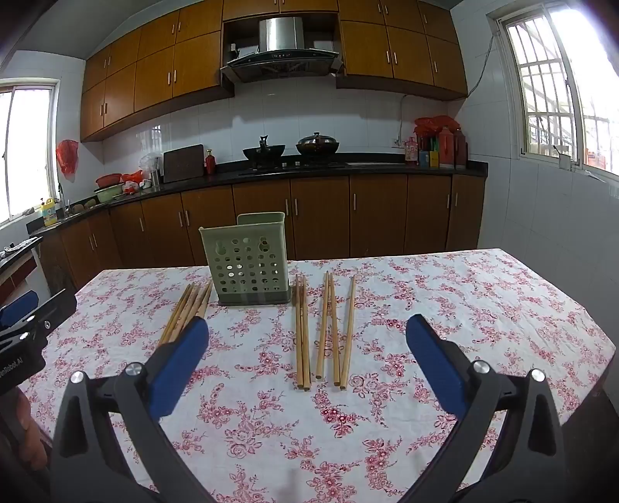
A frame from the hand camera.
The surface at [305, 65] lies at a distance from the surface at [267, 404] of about 1.98 metres.
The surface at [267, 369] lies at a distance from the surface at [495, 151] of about 2.03 metres.
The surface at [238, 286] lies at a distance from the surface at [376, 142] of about 1.97 metres.
